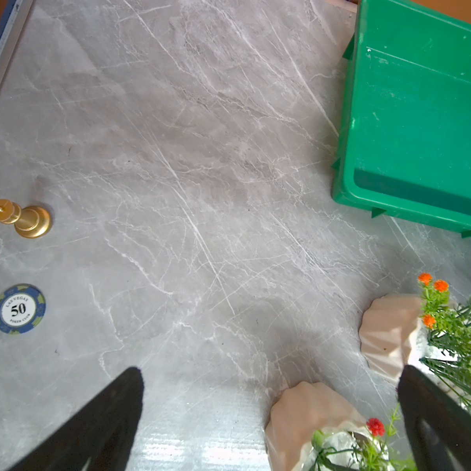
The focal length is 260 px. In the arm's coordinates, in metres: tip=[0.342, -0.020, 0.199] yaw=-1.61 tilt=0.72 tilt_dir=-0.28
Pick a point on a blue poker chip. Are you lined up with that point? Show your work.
Blue poker chip: at (19, 308)
Where the gripper would land if lowered vertically: (237, 325)
Gap right in the image: about -0.196 m
Gap up in the image: about 0.018 m
Image right, in the arm's axes = (cos(yaw), sin(yaw)) = (cos(-1.61), sin(-1.61)) = (-0.039, -0.999)
Image up, in the arm's axes = (-sin(yaw), cos(yaw)) = (0.999, -0.039)
Move = gap right * image right + gap up * image up = -0.196 * (-0.039, -0.999) + 0.018 * (0.999, -0.039) = (0.026, 0.195) m
Goal = tip + move = (0.342, -0.020) + (0.026, 0.195) = (0.368, 0.175) m
Length of the move = sqrt(0.026^2 + 0.195^2) = 0.197 m
Lined up (within 0.02 m)? 0.197 >= 0.02, so no
